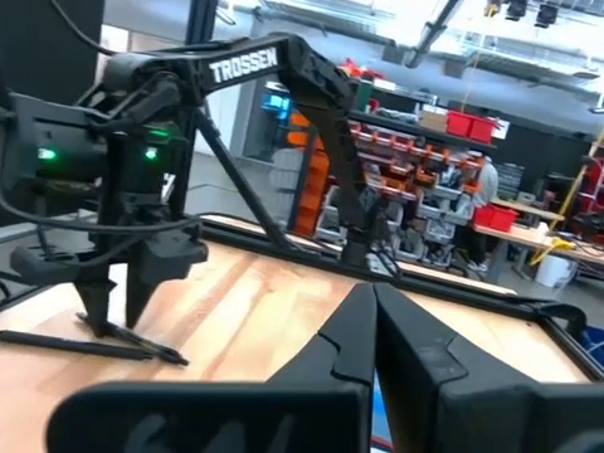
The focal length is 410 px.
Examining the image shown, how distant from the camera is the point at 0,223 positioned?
2.708m

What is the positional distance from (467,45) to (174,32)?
129.94 inches

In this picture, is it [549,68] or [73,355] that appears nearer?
[73,355]

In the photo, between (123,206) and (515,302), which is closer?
(123,206)

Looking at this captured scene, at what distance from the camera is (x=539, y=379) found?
1.774ft

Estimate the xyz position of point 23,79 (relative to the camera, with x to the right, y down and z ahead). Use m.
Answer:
(-1.634, -0.863, 2.513)

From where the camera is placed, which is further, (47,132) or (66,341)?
(66,341)

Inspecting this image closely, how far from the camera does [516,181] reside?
14.410 feet

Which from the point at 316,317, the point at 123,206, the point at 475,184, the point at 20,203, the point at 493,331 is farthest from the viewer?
the point at 475,184

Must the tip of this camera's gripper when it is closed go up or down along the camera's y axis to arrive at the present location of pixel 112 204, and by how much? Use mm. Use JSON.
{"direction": "up", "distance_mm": 39}

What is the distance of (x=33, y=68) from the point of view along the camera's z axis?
2.554 metres

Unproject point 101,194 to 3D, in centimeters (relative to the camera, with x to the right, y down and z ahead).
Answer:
(-18.3, -2.9, 38.8)

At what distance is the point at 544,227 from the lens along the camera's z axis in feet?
8.368

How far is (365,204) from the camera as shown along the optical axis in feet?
2.291

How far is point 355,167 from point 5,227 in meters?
2.898

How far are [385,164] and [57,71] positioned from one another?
7.130ft

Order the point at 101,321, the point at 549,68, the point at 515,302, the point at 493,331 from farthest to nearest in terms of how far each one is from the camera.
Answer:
the point at 549,68 > the point at 515,302 > the point at 493,331 > the point at 101,321

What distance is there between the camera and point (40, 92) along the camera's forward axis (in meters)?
2.650

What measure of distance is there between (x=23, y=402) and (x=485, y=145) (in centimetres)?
242.2

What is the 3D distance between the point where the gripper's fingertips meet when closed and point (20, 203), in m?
0.339

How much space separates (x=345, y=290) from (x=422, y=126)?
1.917 m

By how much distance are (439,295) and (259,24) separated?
4929 millimetres

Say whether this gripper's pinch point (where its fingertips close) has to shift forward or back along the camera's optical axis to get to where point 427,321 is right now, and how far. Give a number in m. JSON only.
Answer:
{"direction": "back", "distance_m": 0.031}

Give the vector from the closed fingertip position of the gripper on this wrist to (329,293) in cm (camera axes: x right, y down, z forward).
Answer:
(2.8, 9.3, 56.8)

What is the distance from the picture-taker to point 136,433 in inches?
1.41

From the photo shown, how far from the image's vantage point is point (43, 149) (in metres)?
0.341

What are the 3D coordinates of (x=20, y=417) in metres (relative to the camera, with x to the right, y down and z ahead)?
(-0.210, 0.143, 0.318)
